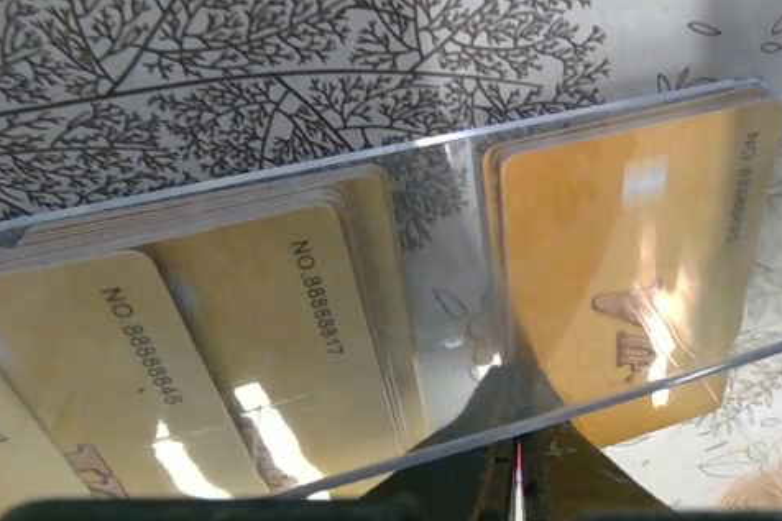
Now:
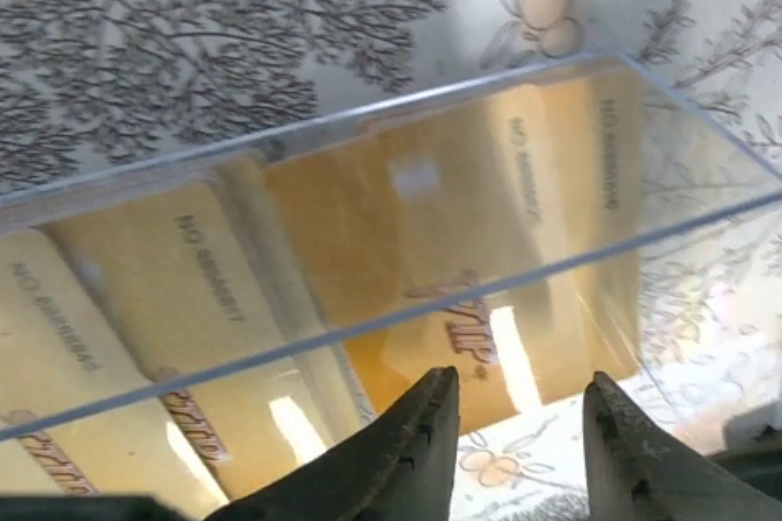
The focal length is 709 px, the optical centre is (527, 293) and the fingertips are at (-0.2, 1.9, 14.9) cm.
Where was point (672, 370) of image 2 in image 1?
[745, 431]
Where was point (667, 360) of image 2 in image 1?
[742, 422]
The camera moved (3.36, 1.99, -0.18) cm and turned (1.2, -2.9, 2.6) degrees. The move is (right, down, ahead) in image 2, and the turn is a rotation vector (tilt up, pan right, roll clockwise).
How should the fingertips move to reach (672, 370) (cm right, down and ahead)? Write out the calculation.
In image 1: (745, 431)
Lens distortion: small
Corrected for the turn = (745, 431) rotated by (-1.2, 2.9, -2.6) degrees = (793, 438)
Parallax in x = 793 - 672 = 121 px
Pixels from centre = 793 - 527 = 266 px
Depth = (focal length * move right - pixels from centre * move ahead) / parallax = (709 * 3.36 - 266 * (-0.18)) / 121 = (2382.24 - (-47.88)) / 121 = 2430.12 / 121 = 20.1 cm
Right of the camera = (x - centre x) * depth / focal length = (672 - 527) * 20.1 / 709 = 4.1 cm
Down from the camera = (y - centre y) * depth / focal length = (370 - 293) * 20.1 / 709 = 2.2 cm
Offset = (right, down, depth) - fingertips = (4.1, 2.2, 20.1) - (-0.2, 1.9, 14.9) = (4.3, 0.3, 5.2) cm
Would the fingertips close on that exact spot? no
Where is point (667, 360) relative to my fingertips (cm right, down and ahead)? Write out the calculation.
In image 1: (742, 422)
Lens distortion: small
Corrected for the turn = (742, 422) rotated by (-1.2, 2.9, -2.6) degrees = (789, 429)
Parallax in x = 789 - 667 = 122 px
Pixels from centre = 789 - 527 = 262 px
Depth = (focal length * move right - pixels from centre * move ahead) / parallax = (709 * 3.36 - 262 * (-0.18)) / 122 = (2382.24 - (-47.16)) / 122 = 2429.4 / 122 = 19.9 cm
Right of the camera = (x - centre x) * depth / focal length = (667 - 527) * 19.9 / 709 = 3.9 cm
Down from the camera = (y - centre y) * depth / focal length = (360 - 293) * 19.9 / 709 = 1.9 cm
Offset = (right, down, depth) - fingertips = (3.9, 1.9, 19.9) - (-0.2, 1.9, 14.9) = (4.1, 0.0, 5.0) cm
Would the fingertips close on that exact spot? no
